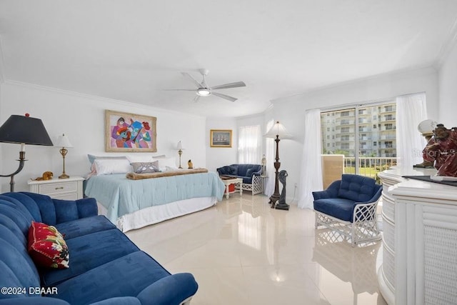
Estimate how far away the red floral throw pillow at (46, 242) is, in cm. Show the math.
Opposite edges: (47, 224), (47, 268)
Actual size: about 27.6 cm
Size in the image = 268 - 224 = 44 px
Focal length: about 190 px
Distance from the camera = focal length * actual size / size in the image = 190 * 27.6 / 44 = 119.2 cm
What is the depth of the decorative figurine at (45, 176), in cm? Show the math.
Opposite edges: (34, 179), (53, 176)
Actual size: about 34.5 cm
Size in the image = sqrt((53 - 34)^2 + (179 - 176)^2) = 19 px
Distance from the camera = focal length * actual size / size in the image = 190 * 34.5 / 19 = 345.0 cm
